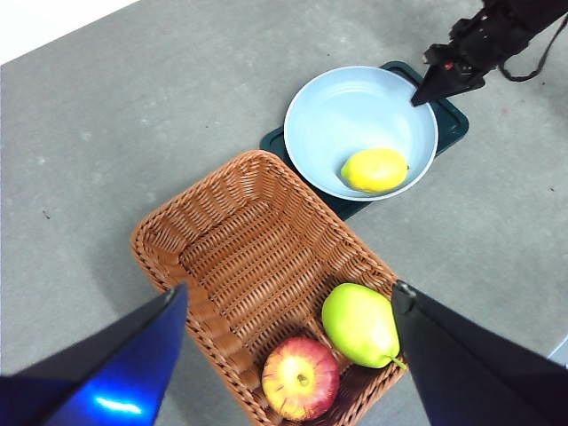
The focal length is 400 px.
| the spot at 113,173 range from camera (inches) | 22 |
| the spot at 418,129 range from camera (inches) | 22 |
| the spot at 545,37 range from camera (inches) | 26 |
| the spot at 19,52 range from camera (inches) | 25 |
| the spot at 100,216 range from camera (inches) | 21 |
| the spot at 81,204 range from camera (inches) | 21 |
